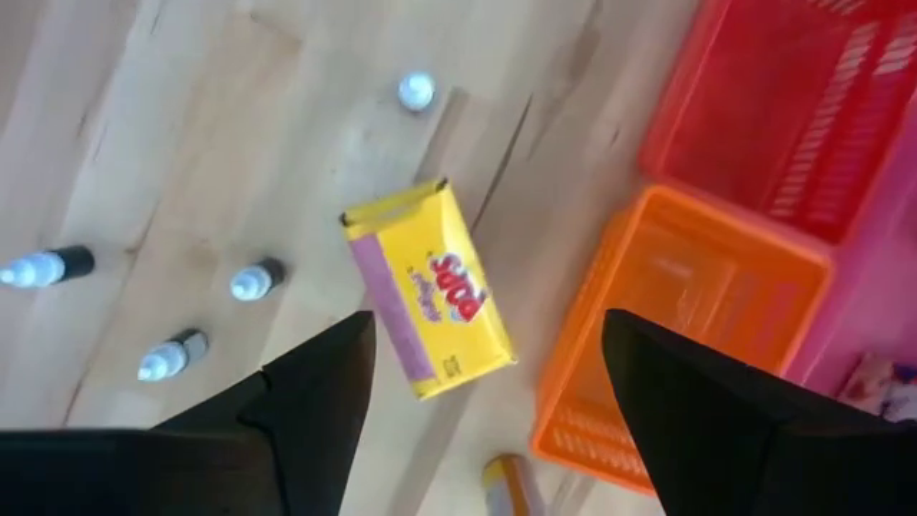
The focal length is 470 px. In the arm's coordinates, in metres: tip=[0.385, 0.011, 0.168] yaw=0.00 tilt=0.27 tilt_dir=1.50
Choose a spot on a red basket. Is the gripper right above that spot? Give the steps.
Red basket: at (778, 121)
Going straight down, the gripper lands at: (485, 297)
Offset right in the image ≈ 0.189 m
Offset up in the image ≈ 0.088 m
Image right, in the arm's axes = (cos(yaw), sin(yaw)) = (cos(0.00), sin(0.00)) = (1.000, 0.000)
Image up, in the arm's axes = (-sin(yaw), cos(yaw)) = (0.000, 1.000)
Move = offset right × image right + offset up × image up = 0.189 × (1.000, 0.000) + 0.088 × (0.000, 1.000) = (0.189, 0.088) m
Target = tip + move = (0.385, 0.011) + (0.189, 0.088) = (0.574, 0.099) m
Length of the move = √(0.189² + 0.088²) = 0.208 m
Lined up (within 0.02 m)? 0.208 ≥ 0.02, so no
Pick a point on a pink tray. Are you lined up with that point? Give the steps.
Pink tray: at (864, 323)
Going straight down, the gripper lands at: (485, 297)
Offset right in the image ≈ 0.261 m
Offset up in the image ≈ -0.040 m
Image right, in the arm's axes = (cos(yaw), sin(yaw)) = (cos(0.00), sin(0.00)) = (1.000, 0.000)
Image up, in the arm's axes = (-sin(yaw), cos(yaw)) = (0.000, 1.000)
Move = offset right × image right + offset up × image up = 0.261 × (1.000, 0.000) + (-0.040) × (0.000, 1.000) = (0.261, -0.040) m
Target = tip + move = (0.385, 0.011) + (0.261, -0.040) = (0.646, -0.029) m
Length of the move = √(0.261² + (-0.040)²) = 0.264 m
Lined up (within 0.02 m)? 0.264 ≥ 0.02, so no
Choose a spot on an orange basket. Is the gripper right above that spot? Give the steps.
Orange basket: at (705, 273)
Going straight down, the gripper lands at: (485, 297)
Offset right in the image ≈ 0.149 m
Offset up in the image ≈ -0.006 m, ignoring height (the point only appears above the landing spot because of the viewpoint)
Image right, in the arm's axes = (cos(yaw), sin(yaw)) = (cos(0.00), sin(0.00)) = (1.000, 0.000)
Image up, in the arm's axes = (-sin(yaw), cos(yaw)) = (0.000, 1.000)
Move = offset right × image right + offset up × image up = 0.149 × (1.000, 0.000) + (-0.006) × (0.000, 1.000) = (0.149, -0.006) m
Target = tip + move = (0.385, 0.011) + (0.149, -0.006) = (0.534, 0.005) m
Length of the move = √(0.149² + (-0.006)²) = 0.149 m
Lined up (within 0.02 m)? 0.149 ≥ 0.02, so no
